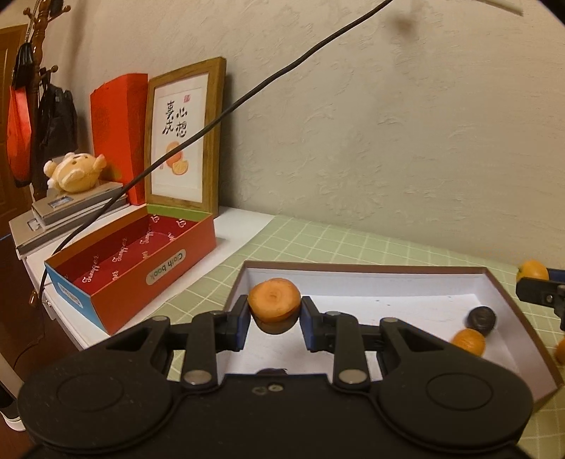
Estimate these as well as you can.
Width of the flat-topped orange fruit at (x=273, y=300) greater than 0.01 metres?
yes

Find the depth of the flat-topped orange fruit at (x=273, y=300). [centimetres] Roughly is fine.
14 centimetres.

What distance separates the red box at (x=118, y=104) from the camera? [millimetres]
Approximately 536 millimetres.

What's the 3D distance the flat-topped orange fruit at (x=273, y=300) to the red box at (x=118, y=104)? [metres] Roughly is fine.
Roughly 0.70 metres in a straight line.

